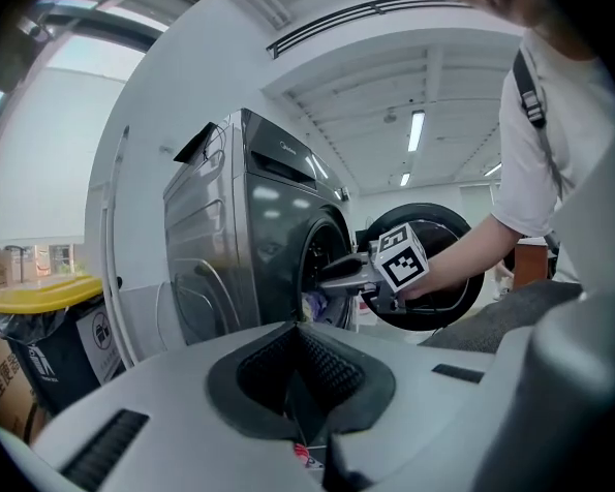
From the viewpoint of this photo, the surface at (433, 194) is 172.9 in away.
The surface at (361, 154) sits 130.6 in from the camera.
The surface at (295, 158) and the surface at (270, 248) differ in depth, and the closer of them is the surface at (270, 248).
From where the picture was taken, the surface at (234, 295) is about 8.9 in away.
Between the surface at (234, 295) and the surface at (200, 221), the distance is 6.5 in.
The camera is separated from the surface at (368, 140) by 107.7 in.
